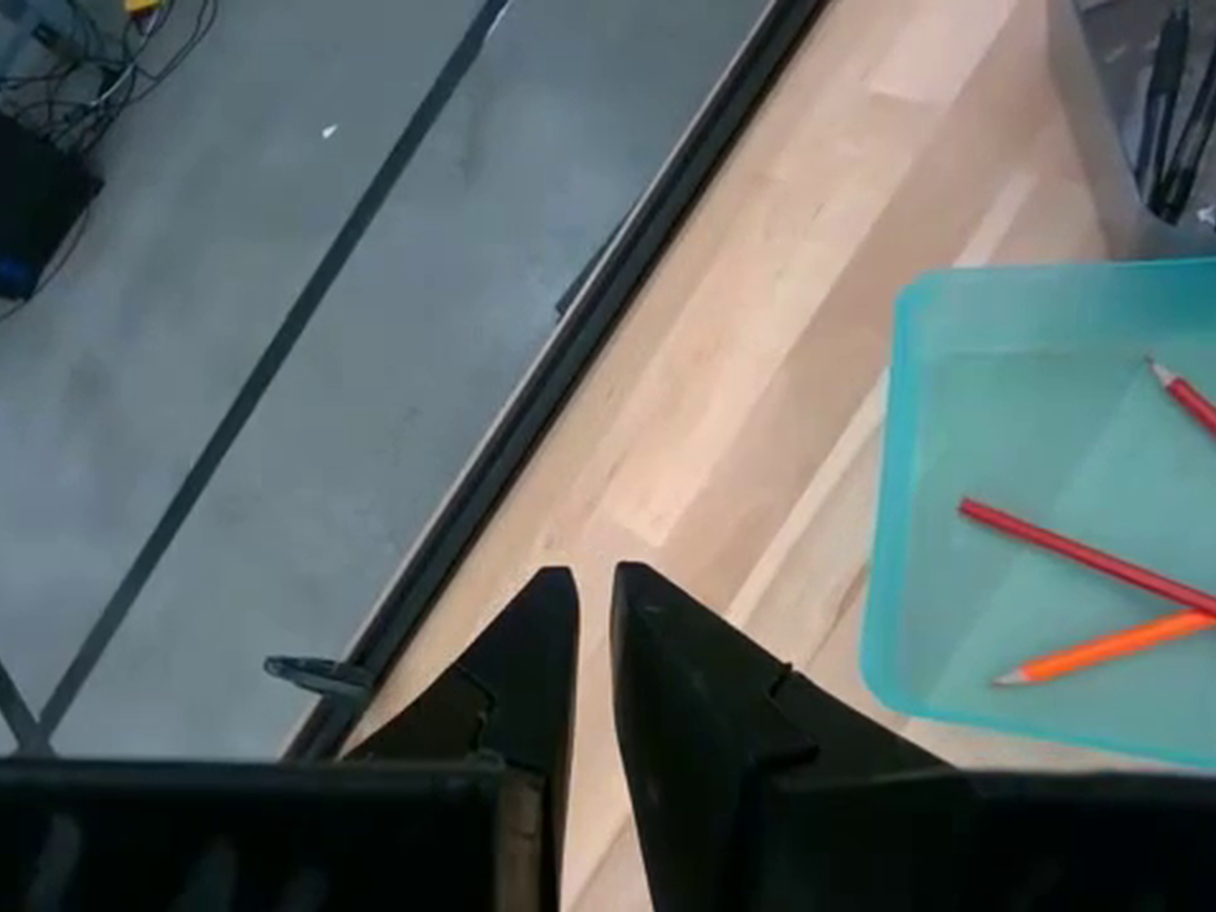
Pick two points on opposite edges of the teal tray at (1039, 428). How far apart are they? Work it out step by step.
Real size ~ 19.7 cm
Edge pixels: (1089, 265), (1089, 745)
Apparent size = 745 - 265 = 480 px
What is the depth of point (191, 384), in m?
2.033
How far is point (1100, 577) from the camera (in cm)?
34.9
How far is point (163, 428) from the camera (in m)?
2.029
